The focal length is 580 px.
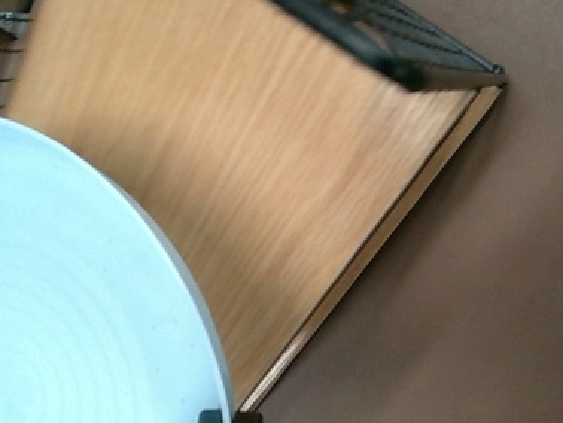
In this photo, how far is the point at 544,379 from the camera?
0.333m

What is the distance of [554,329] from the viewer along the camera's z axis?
1.066 ft

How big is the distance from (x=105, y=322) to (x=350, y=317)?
227mm

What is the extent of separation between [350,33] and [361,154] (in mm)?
98

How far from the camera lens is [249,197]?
0.660 ft

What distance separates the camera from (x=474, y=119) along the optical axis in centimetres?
30.0

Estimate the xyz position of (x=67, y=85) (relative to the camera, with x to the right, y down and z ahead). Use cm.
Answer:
(-8.2, -4.8, 22.3)

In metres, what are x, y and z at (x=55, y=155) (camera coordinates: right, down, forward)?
(-0.064, -0.016, 0.162)

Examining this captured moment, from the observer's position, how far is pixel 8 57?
0.432 m

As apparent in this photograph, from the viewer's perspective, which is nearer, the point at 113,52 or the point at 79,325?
the point at 79,325

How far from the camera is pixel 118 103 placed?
215 mm

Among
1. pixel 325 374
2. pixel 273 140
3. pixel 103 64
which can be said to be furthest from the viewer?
pixel 325 374

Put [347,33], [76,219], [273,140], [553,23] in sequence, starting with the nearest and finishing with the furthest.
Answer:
[347,33] < [76,219] < [273,140] < [553,23]

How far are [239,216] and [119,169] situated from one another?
0.053m

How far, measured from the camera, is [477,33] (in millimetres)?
311

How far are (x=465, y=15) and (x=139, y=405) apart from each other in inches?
10.08

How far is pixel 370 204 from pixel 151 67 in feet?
0.300

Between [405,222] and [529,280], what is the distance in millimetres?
76

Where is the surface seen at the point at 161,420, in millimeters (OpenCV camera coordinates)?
(-36, 63, 170)

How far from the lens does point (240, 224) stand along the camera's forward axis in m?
0.205

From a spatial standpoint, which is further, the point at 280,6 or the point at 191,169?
the point at 191,169

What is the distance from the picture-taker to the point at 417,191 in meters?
0.309

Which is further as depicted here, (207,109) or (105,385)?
(207,109)
